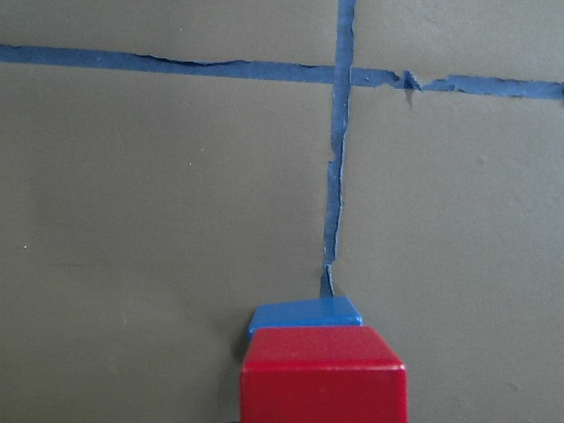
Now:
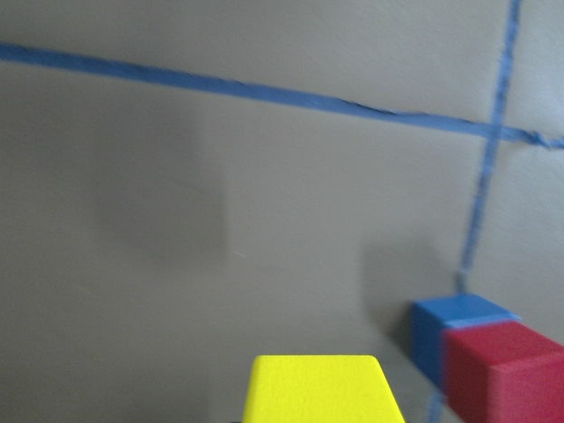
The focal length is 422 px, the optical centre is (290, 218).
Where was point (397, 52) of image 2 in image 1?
out of view
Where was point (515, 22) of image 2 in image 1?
out of view
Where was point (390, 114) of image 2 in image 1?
[194, 68]
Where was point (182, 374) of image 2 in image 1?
out of view
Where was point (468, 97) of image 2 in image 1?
[300, 37]
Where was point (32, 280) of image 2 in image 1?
out of view
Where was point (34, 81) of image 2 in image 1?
out of view
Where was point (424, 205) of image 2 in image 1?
[257, 178]
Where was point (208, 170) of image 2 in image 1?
out of view
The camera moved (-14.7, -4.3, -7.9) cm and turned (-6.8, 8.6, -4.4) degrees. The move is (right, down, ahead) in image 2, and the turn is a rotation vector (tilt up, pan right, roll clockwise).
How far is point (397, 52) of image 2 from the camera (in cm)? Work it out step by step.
Match in image 1: out of view, so can't triangulate
Depth ~ 28.6 cm
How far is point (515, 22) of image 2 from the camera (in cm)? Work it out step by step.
Match in image 1: out of view, so can't triangulate
Depth ~ 30.1 cm
